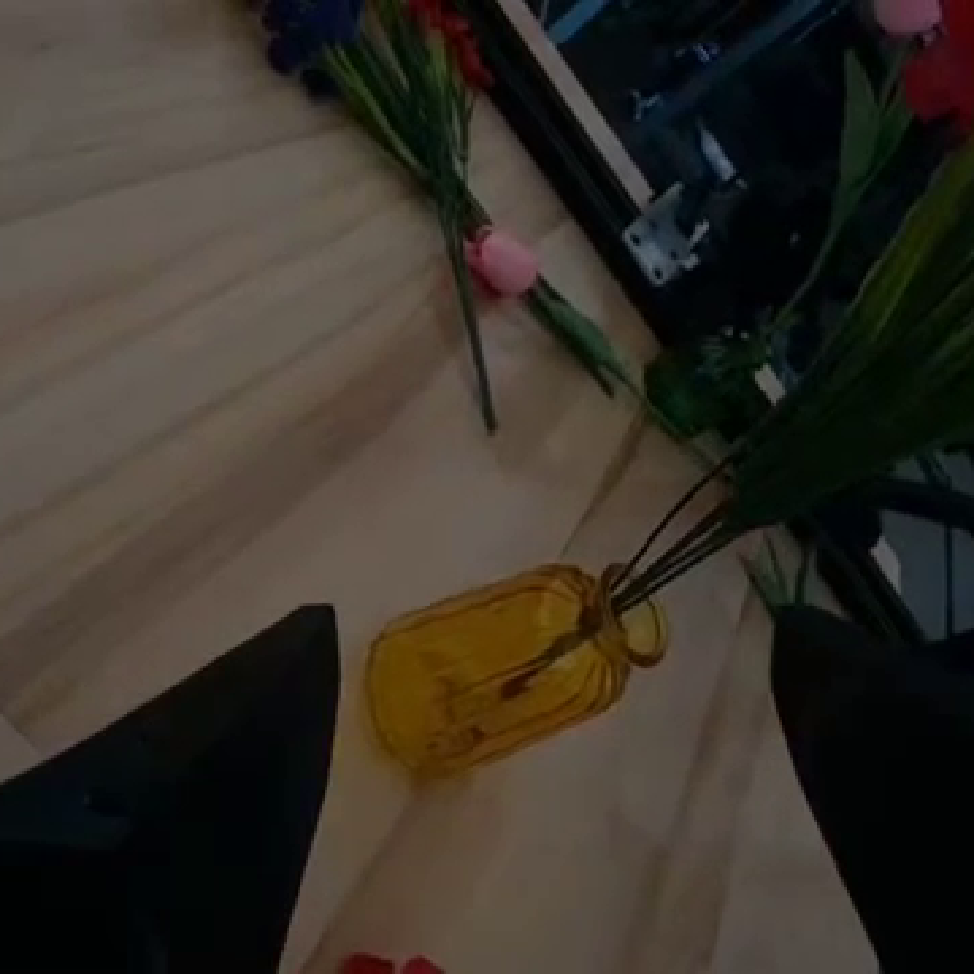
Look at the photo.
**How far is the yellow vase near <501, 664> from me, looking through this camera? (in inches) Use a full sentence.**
The depth of the yellow vase near <501, 664> is 12.2 inches.

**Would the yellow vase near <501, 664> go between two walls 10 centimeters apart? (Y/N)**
Y

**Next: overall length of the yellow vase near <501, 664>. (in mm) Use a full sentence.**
At its longest, the yellow vase near <501, 664> measures roughly 117 millimeters.

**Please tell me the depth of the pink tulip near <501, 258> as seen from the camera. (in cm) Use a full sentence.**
The pink tulip near <501, 258> lies at roughly 52.0 centimeters from the camera.

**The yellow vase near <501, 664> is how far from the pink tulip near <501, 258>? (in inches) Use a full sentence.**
As the crow flies, the pink tulip near <501, 258> to the yellow vase near <501, 664> is 11.4 inches.

